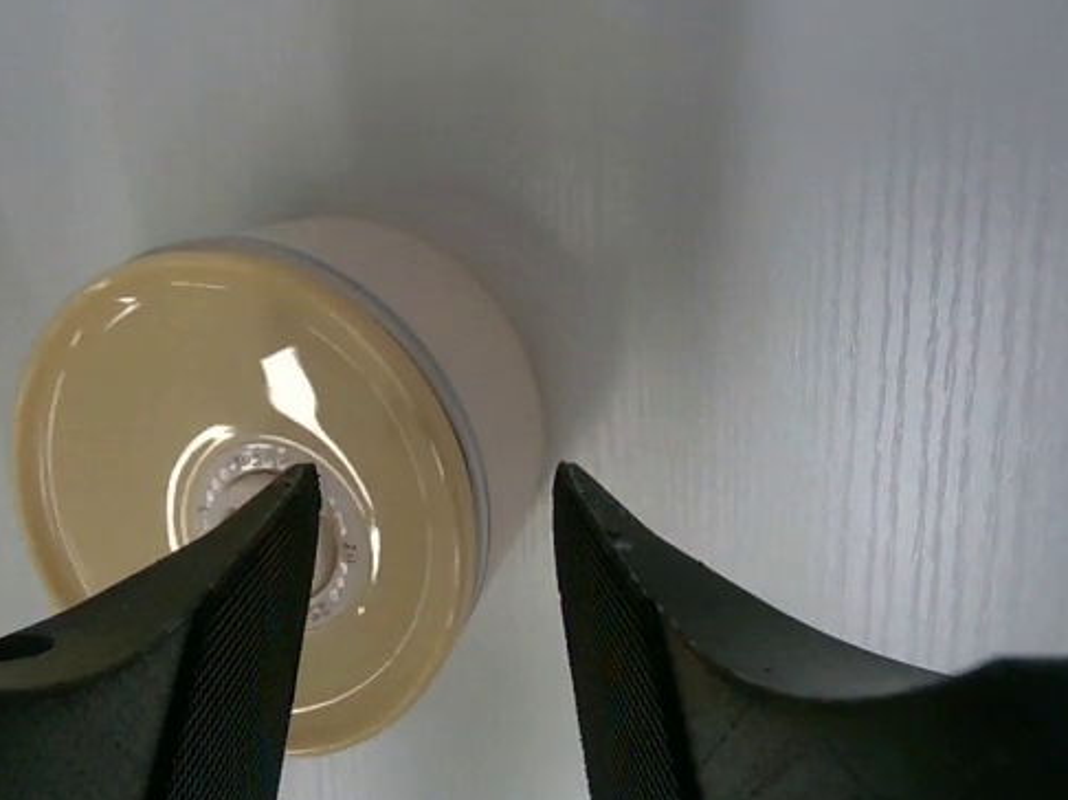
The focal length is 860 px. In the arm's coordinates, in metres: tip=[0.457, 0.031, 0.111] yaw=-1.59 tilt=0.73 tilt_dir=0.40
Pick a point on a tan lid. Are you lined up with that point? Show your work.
Tan lid: pixel (201, 372)
Going straight down, the gripper lands at: (479, 430)
Gap right in the image: about -0.057 m
Gap up in the image: about 0.010 m
Image right, in the arm's axes = (cos(yaw), sin(yaw)) = (cos(-1.59), sin(-1.59)) = (-0.019, -1.000)
Image up, in the arm's axes = (-sin(yaw), cos(yaw)) = (1.000, -0.019)
Move = gap right * image right + gap up * image up = -0.057 * (-0.019, -1.000) + 0.010 * (1.000, -0.019) = (0.011, 0.057) m
Goal = tip + move = (0.457, 0.031) + (0.011, 0.057) = (0.468, 0.088) m
Distance to move = sqrt(0.011^2 + 0.057^2) = 0.058 m
Lined up (within 0.02 m)? 0.058 >= 0.02, so no
